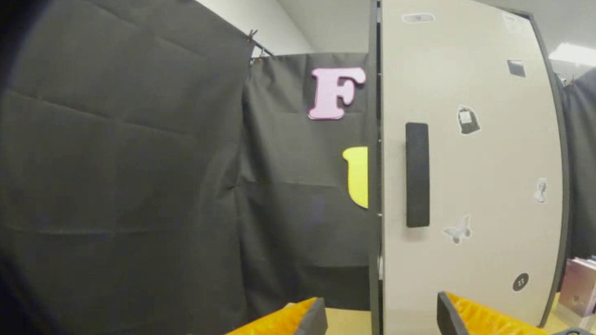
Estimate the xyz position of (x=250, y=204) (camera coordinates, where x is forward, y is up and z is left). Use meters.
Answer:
(1.210, -0.192, 0.229)

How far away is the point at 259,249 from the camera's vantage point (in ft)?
3.748

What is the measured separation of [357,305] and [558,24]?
3589mm

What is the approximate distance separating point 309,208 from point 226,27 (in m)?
1.170

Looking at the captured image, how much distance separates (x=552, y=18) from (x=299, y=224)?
10.959ft

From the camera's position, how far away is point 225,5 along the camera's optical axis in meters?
1.675

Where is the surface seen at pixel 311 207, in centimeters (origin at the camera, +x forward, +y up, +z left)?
(114.0, -19.9, -5.6)

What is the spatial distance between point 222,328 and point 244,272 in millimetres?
343

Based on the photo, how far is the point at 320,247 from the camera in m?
1.078

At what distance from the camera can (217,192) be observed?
3.773 ft

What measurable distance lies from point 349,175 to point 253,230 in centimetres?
52.9

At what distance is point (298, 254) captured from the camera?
3.584ft

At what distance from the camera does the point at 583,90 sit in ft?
2.047

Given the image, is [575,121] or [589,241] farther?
[575,121]

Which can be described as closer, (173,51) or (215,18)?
(173,51)

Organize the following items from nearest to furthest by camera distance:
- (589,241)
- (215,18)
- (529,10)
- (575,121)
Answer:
(589,241) → (575,121) → (215,18) → (529,10)

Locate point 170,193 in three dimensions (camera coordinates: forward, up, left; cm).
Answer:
(93.4, -11.3, 50.4)

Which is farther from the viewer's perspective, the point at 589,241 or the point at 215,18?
the point at 215,18

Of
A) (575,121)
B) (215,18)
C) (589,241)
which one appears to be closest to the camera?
(589,241)

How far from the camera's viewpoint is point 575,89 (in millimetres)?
685

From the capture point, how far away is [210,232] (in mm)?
1059

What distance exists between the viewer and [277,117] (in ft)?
4.411

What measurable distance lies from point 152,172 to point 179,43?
0.628 m
